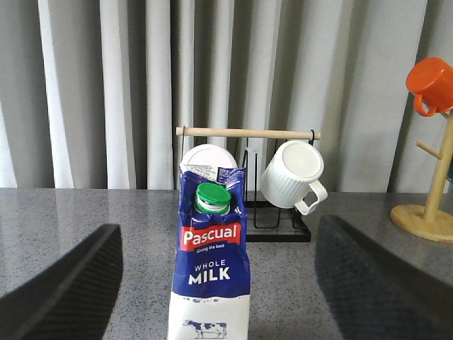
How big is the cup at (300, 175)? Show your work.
Real size ≈ 11.3 cm
Edge pixels: (281, 207), (316, 149)
Size in the image = √((316 - 281)² + (207 - 149)²) = 68 px
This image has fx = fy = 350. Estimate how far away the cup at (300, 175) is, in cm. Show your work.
Depth = focal length × real size / size in the image = 350 × 11.3 / 68 = 58.2 cm
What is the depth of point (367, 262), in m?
0.09
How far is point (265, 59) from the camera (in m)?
0.69
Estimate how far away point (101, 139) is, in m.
0.76
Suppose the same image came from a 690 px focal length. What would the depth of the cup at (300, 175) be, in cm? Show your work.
Depth = focal length × real size / size in the image = 690 × 11.3 / 68 = 114.7 cm
